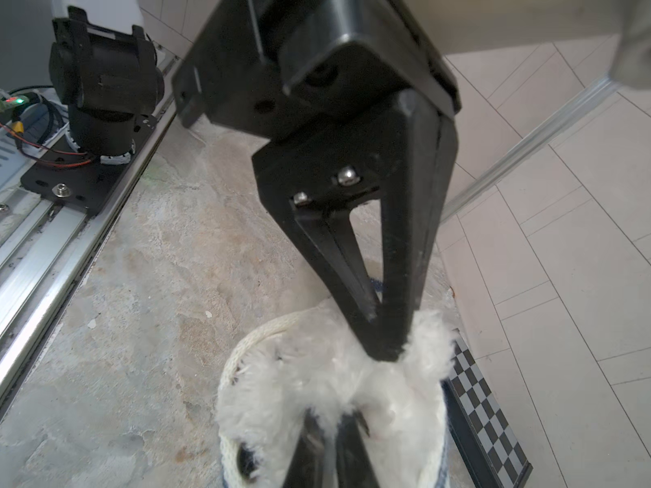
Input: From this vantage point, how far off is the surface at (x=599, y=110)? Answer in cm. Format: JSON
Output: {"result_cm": 62.5}
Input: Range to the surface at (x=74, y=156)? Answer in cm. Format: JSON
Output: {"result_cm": 33.5}
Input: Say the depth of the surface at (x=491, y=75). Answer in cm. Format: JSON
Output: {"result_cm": 62.2}
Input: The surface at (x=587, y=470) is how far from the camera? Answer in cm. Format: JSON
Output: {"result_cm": 43.1}
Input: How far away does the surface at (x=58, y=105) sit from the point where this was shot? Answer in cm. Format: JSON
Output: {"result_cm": 34.4}
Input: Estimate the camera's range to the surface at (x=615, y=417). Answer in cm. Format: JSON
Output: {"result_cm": 43.0}
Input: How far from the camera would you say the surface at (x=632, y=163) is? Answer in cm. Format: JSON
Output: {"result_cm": 54.1}
